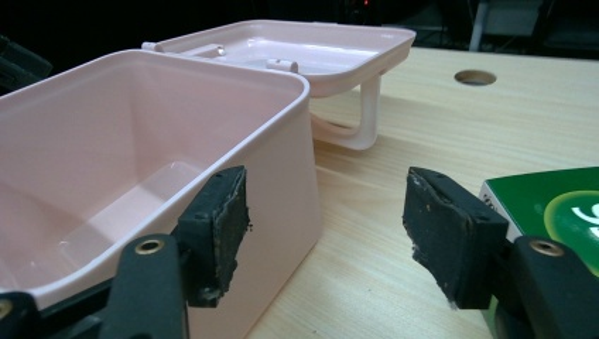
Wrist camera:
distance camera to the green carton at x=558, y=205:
0.146 m
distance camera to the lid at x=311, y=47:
0.343 m
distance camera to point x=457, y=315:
0.186 m
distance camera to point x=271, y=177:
0.158 m
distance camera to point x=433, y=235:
0.084 m
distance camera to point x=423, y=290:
0.201 m
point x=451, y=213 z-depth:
0.075 m
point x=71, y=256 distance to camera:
0.260 m
